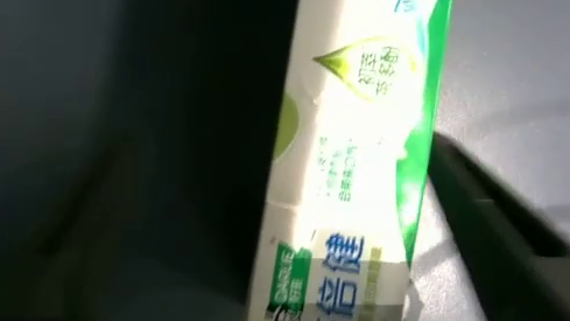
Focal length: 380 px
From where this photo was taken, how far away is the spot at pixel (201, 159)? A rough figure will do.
15cm
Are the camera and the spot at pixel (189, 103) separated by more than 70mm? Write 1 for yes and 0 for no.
1
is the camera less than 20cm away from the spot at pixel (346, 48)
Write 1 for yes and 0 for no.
1
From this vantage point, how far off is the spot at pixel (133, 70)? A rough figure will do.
15cm
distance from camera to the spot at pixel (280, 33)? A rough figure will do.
15cm
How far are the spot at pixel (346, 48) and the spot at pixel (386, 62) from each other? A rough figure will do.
1cm
